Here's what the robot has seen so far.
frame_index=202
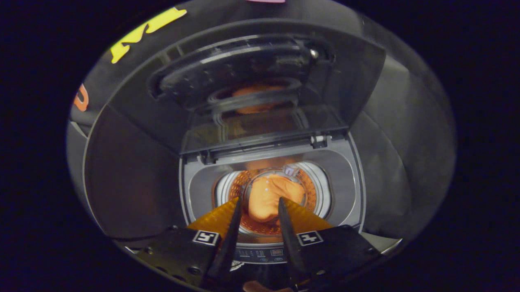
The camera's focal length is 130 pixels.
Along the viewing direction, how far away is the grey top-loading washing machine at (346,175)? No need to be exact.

about 19 centimeters

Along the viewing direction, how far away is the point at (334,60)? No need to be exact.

about 10 centimeters

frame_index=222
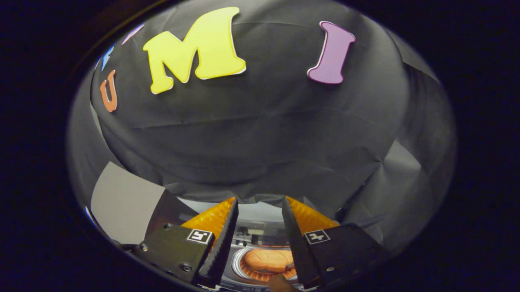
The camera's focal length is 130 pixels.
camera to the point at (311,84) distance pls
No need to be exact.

about 35 centimeters

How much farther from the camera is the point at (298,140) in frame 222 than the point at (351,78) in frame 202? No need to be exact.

40 centimeters

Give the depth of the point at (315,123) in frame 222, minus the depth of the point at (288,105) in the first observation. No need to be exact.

29 centimeters

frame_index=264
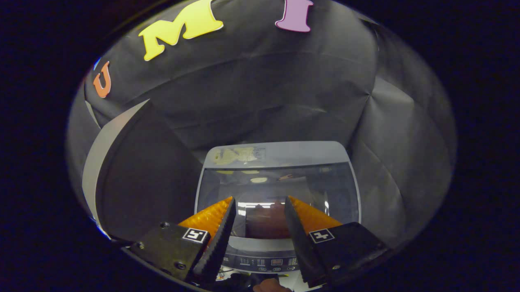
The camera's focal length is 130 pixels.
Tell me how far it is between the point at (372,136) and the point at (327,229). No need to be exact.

about 54 centimeters

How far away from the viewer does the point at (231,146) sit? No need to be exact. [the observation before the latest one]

about 54 centimeters

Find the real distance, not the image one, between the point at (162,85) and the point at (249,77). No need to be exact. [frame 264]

about 29 centimeters

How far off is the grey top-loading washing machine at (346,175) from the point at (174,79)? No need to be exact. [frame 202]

about 30 centimeters

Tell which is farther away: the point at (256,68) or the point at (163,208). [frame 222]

the point at (256,68)

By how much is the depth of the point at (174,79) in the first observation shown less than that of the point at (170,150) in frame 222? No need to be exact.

48 centimeters

